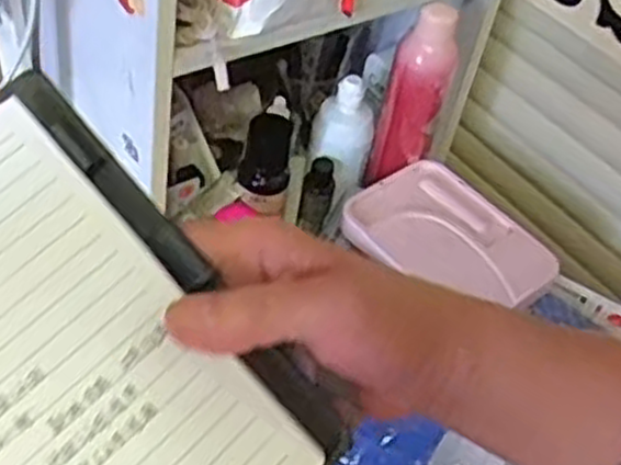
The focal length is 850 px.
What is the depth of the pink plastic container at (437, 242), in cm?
77.9
